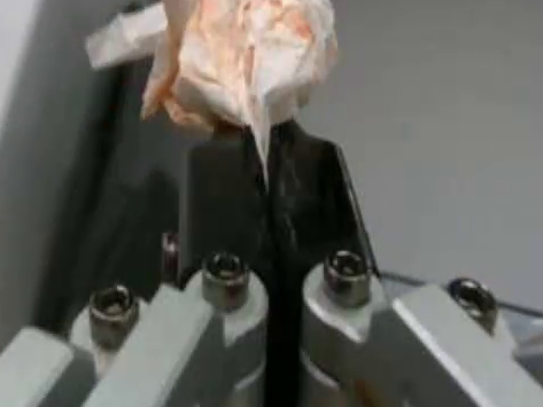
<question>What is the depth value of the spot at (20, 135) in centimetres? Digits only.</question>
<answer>83.5</answer>
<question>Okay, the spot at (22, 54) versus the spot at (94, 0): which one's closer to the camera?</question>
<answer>spot at (22, 54)</answer>
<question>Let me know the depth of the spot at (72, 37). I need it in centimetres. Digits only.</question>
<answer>94.0</answer>
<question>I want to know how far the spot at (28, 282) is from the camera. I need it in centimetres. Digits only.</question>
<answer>92.1</answer>
